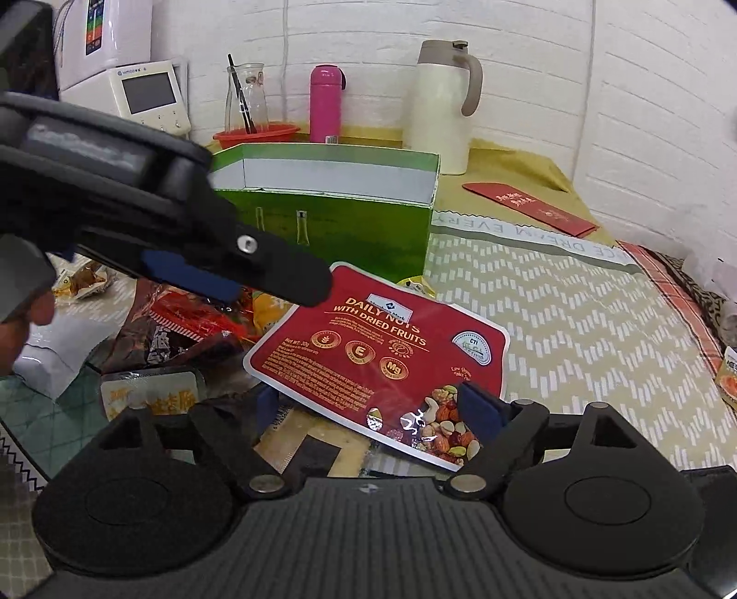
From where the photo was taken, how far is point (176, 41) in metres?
0.604

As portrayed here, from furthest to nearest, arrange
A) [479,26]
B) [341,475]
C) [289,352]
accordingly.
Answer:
[479,26] > [289,352] > [341,475]

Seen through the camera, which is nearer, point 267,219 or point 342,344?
point 342,344

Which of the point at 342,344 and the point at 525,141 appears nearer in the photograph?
the point at 342,344

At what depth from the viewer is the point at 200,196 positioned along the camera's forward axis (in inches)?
2.70

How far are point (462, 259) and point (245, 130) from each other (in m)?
0.559

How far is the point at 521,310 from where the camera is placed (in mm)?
249

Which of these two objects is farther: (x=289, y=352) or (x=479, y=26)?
(x=479, y=26)

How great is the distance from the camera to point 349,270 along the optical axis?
220mm

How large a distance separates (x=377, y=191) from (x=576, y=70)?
0.541 m

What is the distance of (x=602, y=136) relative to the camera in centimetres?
55.4

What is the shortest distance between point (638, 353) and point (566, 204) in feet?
1.304

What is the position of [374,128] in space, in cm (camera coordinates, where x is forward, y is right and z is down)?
(67.6, 0.9, -36.9)

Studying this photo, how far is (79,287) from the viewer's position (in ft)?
0.734

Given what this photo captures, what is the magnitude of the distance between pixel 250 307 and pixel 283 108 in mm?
670

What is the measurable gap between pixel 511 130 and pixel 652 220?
0.425 meters

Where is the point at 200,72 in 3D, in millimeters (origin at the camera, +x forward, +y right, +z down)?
(656, -433, -580)

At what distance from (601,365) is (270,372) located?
0.704 ft

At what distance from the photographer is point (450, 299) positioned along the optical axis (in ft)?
0.837

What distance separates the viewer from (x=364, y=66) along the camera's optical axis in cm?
60.5

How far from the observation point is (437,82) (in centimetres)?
50.5

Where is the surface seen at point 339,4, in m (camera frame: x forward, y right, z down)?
(0.527, -0.064, -0.628)

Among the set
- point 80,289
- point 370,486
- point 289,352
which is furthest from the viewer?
point 80,289
